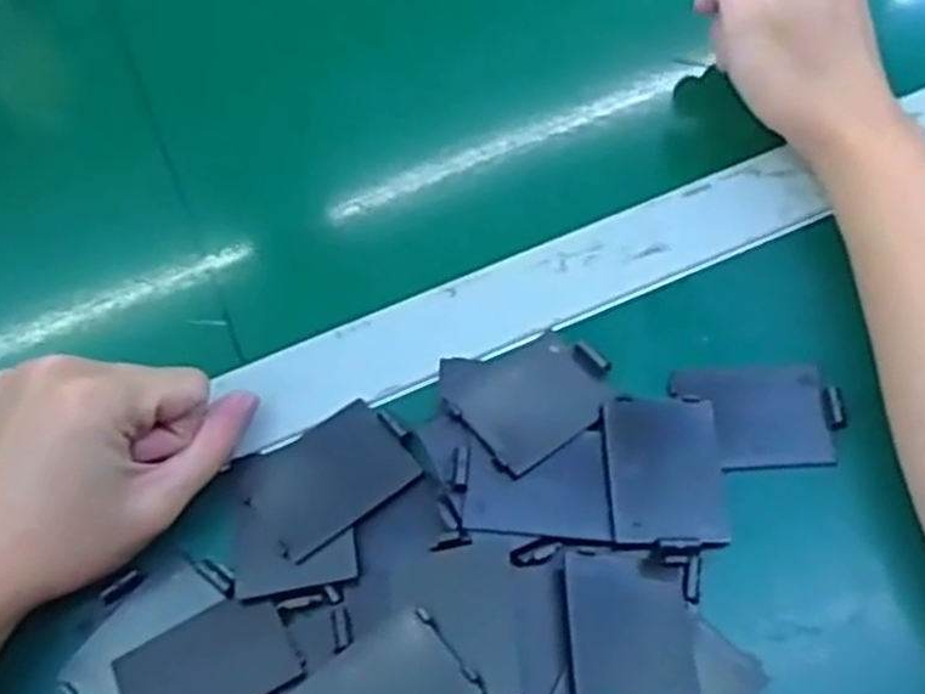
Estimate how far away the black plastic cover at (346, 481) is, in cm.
35.5
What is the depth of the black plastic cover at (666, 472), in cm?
34.9
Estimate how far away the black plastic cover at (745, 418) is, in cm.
36.4
